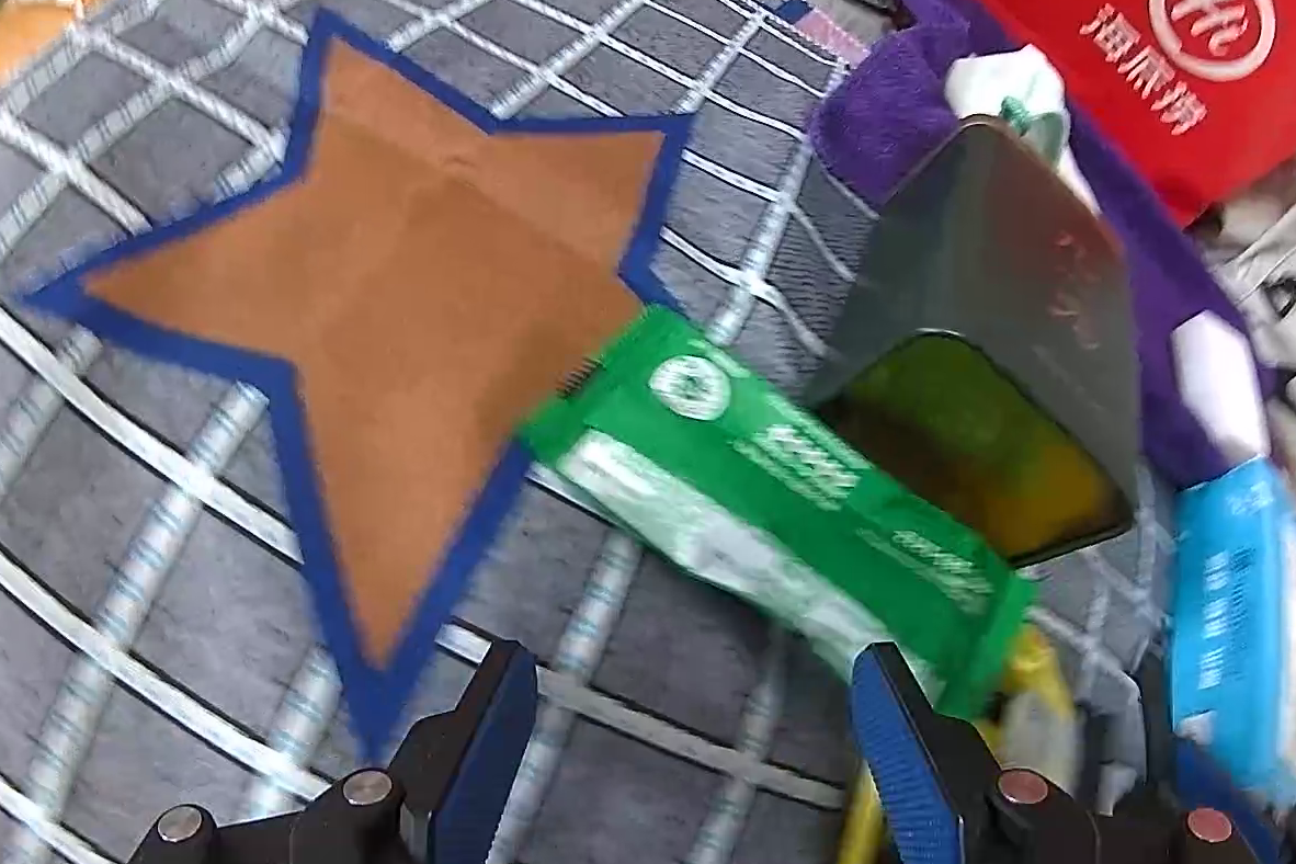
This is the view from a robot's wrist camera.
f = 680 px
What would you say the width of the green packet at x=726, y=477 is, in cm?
Somewhere near 4.1 cm.
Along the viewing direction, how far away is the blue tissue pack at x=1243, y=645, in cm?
About 20.1 cm.
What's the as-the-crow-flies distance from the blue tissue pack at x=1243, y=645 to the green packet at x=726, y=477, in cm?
My estimate is 23.4 cm.
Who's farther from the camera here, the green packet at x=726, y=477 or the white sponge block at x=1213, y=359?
The more distant is the white sponge block.
